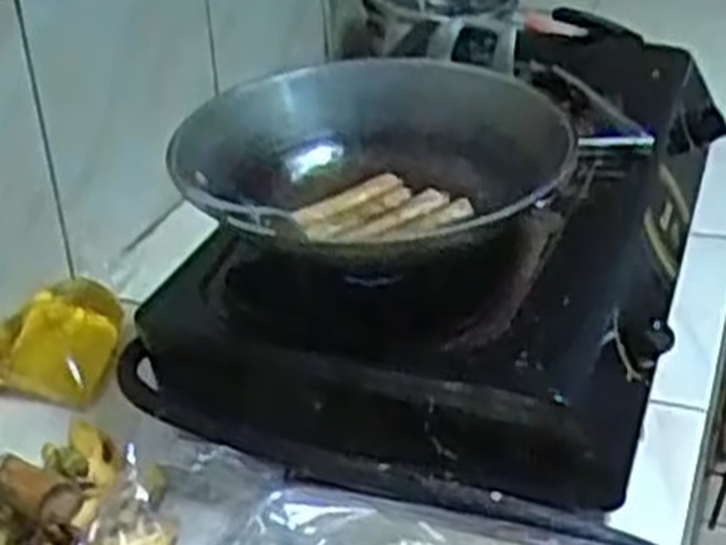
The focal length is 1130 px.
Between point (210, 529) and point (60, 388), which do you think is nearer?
point (210, 529)

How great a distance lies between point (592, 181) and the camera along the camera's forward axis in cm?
97.9

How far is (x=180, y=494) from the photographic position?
2.660ft

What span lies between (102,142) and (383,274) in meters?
0.428

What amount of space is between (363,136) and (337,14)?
526 millimetres

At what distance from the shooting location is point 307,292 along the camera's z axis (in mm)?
806

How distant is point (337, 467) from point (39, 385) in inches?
11.39

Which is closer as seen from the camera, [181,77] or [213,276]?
[213,276]

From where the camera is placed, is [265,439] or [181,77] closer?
[265,439]

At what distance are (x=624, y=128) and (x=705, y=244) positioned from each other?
0.205 meters

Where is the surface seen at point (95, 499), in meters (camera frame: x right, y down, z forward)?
(-0.179, 0.153, 0.777)

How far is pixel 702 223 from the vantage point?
46.07 inches

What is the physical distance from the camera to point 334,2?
55.41 inches

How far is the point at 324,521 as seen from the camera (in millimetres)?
745

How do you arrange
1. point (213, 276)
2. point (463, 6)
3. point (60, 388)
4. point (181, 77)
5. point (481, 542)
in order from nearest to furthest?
point (481, 542) → point (213, 276) → point (60, 388) → point (181, 77) → point (463, 6)

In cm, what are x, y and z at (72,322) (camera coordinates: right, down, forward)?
(-24.5, 4.2, 97.9)

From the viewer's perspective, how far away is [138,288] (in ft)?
3.590

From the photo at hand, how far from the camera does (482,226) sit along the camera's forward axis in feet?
2.446

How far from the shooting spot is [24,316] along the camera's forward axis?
3.197 feet

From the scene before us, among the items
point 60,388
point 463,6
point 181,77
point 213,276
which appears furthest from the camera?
point 463,6

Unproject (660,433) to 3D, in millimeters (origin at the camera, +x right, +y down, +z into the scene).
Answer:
(247, 134, 921)

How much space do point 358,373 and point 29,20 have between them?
16.15 inches

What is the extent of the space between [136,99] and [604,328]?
522mm
